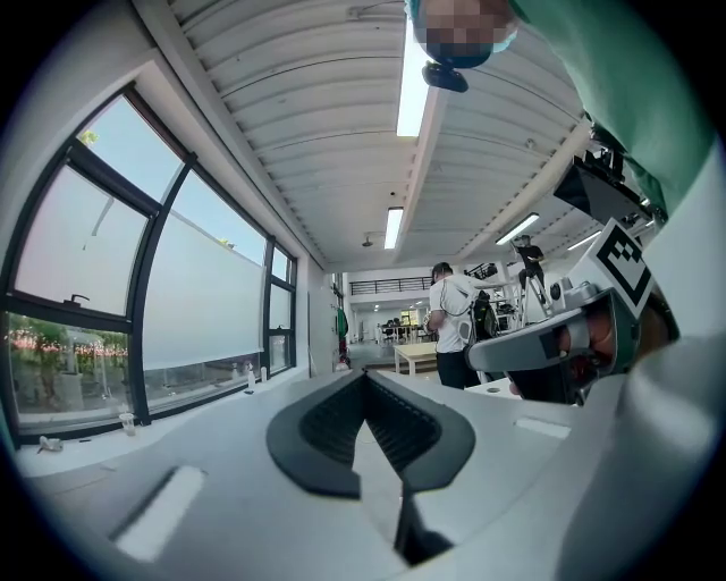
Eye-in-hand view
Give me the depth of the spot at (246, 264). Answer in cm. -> 199.1 centimetres
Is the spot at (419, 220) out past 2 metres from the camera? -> yes
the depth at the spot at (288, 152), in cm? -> 149.2 centimetres
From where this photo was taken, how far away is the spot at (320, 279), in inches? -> 166.7 inches
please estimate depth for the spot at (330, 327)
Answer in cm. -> 308.7 centimetres
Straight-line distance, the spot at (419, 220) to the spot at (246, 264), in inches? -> 112.4 inches
